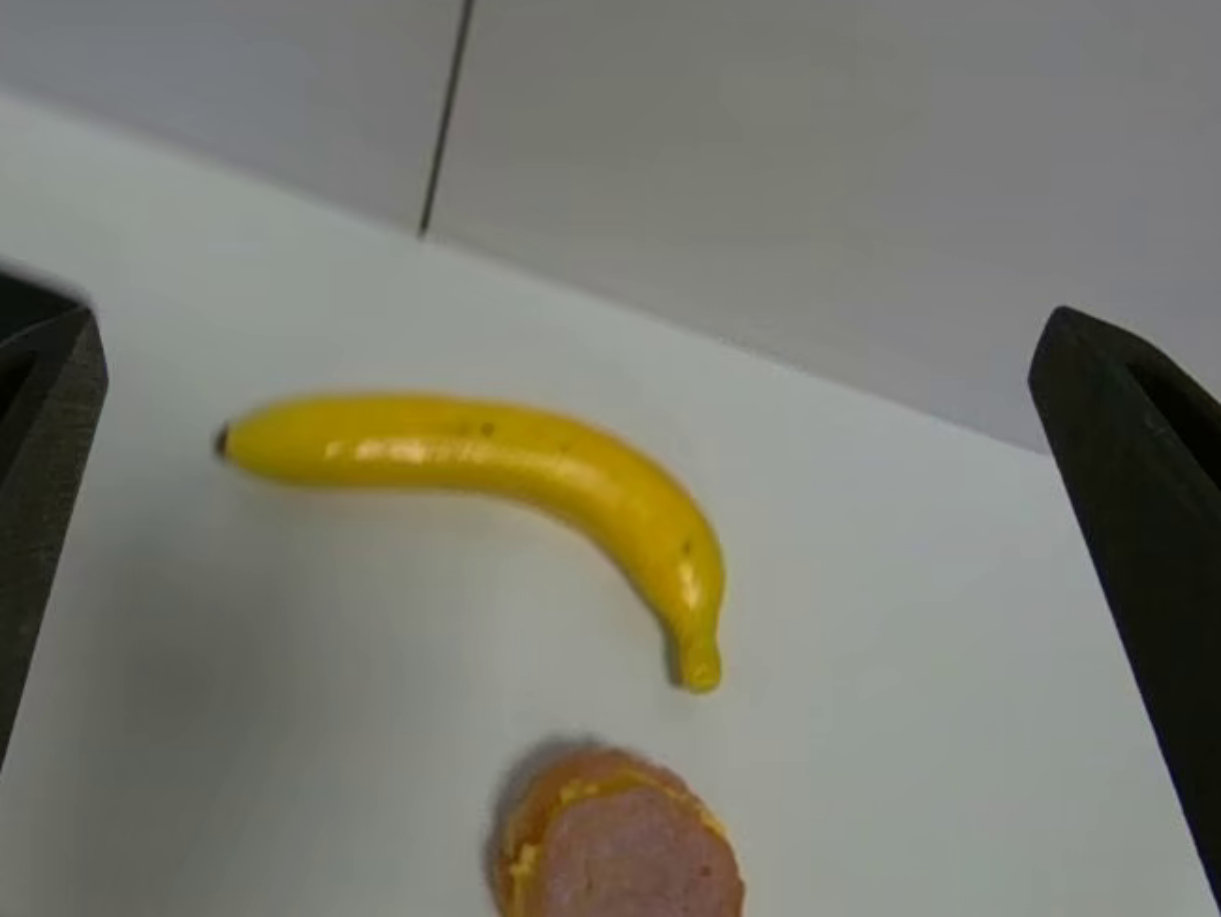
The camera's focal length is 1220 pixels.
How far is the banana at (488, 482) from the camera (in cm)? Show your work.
True size ≈ 16.7 cm
Edges: (314, 396), (720, 597)
Size in the image = √((720 - 314)² + (597 - 396)²) = 453 px
Distance from the camera = focal length · true size / size in the image = 1220 · 16.7 / 453 = 45.0 cm
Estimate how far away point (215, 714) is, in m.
0.42
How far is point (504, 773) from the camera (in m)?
0.43
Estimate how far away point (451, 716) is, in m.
0.43
